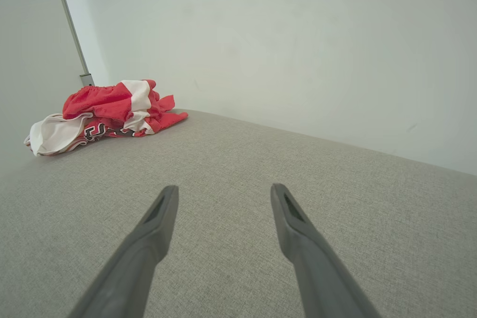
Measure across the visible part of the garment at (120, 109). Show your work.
Physical size ≈ 30.2 cm
Opposite edges: (30, 128), (173, 99)
Size in pixels = √((173 - 30)² + (128 - 99)²) = 146 px
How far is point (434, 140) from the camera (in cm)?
44.7
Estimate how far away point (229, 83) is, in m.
0.68
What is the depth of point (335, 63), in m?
0.49
